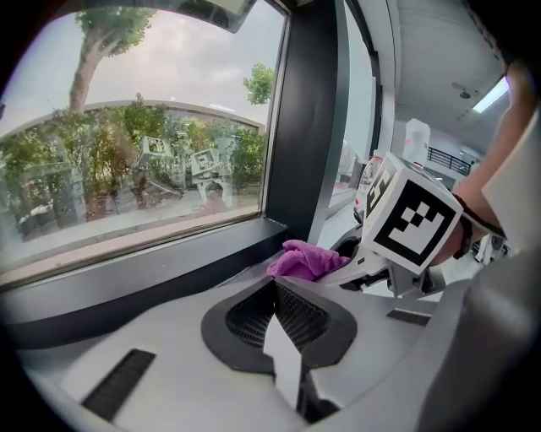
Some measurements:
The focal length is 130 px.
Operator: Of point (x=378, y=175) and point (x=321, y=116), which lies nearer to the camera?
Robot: Point (x=378, y=175)
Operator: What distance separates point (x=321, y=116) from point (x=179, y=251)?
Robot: 0.291 m
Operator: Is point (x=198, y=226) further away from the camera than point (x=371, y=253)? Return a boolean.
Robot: True
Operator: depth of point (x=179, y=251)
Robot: 0.151 m
